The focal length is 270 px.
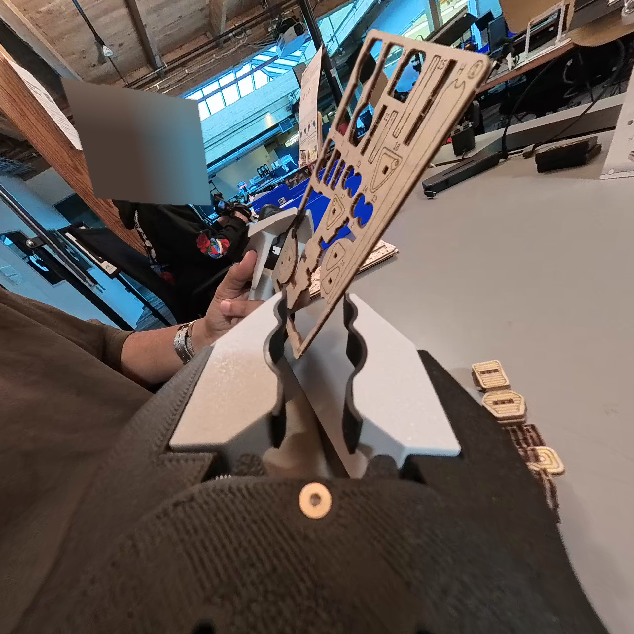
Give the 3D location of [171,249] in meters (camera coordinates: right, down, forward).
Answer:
(-0.584, -0.272, 1.066)

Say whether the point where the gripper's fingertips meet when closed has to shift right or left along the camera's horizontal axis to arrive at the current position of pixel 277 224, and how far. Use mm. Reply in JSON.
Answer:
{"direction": "left", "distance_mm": 31}

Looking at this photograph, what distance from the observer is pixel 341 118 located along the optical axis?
156 mm

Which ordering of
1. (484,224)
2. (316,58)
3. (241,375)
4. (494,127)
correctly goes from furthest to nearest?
(494,127), (316,58), (484,224), (241,375)

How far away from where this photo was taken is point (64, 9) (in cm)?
299.4

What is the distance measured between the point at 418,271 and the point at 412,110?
9.99 inches

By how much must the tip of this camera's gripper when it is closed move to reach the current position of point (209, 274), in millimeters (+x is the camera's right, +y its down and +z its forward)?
(-463, -170, 996)

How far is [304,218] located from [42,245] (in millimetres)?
883

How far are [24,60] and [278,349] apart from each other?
17.753ft

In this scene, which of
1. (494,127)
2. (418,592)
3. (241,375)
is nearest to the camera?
(418,592)

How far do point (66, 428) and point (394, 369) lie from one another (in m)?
0.274

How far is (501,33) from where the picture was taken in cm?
315.9

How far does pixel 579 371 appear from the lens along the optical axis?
0.167 metres

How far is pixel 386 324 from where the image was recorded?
10.6cm

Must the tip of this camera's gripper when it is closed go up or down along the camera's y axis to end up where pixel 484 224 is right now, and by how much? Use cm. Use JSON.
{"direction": "up", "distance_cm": 11.1}

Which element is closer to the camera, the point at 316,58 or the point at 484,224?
the point at 484,224

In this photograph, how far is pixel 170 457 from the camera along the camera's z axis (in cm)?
6.1

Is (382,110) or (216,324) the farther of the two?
(216,324)

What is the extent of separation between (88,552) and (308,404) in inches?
8.73

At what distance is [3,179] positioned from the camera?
12.856 feet

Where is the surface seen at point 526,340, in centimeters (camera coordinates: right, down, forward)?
(15.8, 1.8, 20.0)

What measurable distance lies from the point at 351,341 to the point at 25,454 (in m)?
0.241

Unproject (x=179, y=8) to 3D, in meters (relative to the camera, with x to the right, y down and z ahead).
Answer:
(-1.963, -4.419, 3.805)

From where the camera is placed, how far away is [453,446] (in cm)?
6.3

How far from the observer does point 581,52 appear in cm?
120.6

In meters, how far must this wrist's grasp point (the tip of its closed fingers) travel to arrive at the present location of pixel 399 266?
0.263
